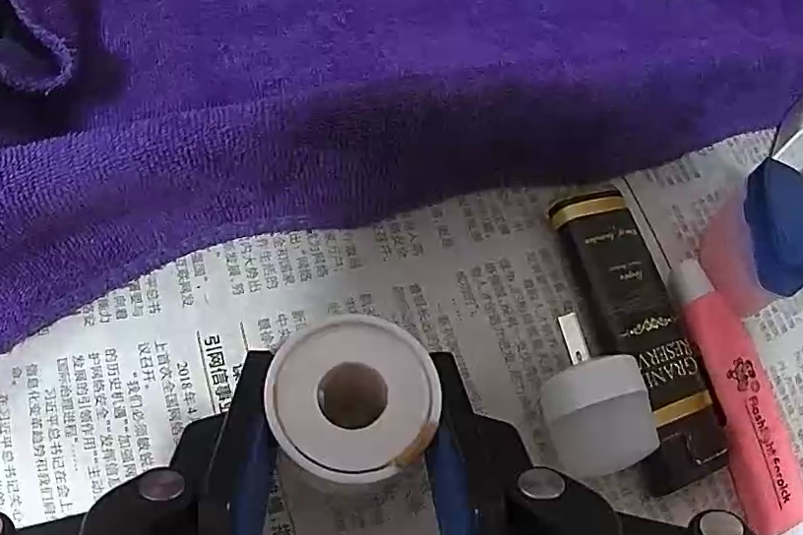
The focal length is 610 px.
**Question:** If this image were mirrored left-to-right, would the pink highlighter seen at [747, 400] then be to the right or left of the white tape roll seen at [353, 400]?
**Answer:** left

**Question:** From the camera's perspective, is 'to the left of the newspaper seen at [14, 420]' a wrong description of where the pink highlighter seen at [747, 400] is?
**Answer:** yes

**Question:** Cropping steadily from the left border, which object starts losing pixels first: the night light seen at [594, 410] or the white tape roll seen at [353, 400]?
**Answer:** the white tape roll

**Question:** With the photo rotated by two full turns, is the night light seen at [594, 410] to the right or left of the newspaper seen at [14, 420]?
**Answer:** right

